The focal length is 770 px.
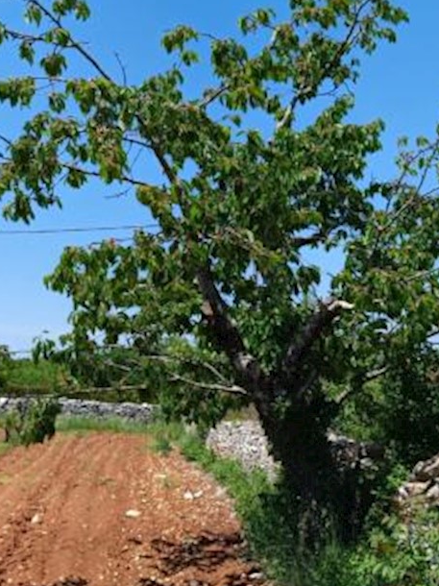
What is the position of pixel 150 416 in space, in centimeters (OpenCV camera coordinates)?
(-266, 480, 3052)

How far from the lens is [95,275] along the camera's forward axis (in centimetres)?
778

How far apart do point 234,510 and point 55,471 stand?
432 cm

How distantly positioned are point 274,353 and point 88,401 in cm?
2247

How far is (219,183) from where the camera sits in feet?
28.4

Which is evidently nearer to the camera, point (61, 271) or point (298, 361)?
point (61, 271)

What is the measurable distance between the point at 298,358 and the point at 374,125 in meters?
2.96

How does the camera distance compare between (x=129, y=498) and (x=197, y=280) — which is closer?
(x=197, y=280)

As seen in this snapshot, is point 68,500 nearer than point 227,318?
No

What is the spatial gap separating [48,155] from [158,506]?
23.3ft

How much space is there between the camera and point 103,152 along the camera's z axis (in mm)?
7310

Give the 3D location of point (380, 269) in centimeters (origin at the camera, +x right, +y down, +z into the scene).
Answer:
(176, -26, 828)

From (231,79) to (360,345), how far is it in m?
3.54

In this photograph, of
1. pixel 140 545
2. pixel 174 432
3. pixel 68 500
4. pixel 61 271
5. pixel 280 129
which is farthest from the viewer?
pixel 174 432

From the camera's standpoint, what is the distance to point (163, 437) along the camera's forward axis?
857 inches

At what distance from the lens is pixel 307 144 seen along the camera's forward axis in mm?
8726

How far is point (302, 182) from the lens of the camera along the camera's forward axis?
8.86 m

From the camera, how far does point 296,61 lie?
33.4 feet

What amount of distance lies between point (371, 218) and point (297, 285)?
1432 mm

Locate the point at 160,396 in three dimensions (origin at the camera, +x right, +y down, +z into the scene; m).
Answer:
(-0.73, 1.30, 9.90)

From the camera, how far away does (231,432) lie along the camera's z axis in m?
18.1

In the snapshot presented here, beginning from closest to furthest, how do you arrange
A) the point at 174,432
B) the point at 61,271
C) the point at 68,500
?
the point at 61,271 < the point at 68,500 < the point at 174,432

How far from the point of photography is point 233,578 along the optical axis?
9.18 m
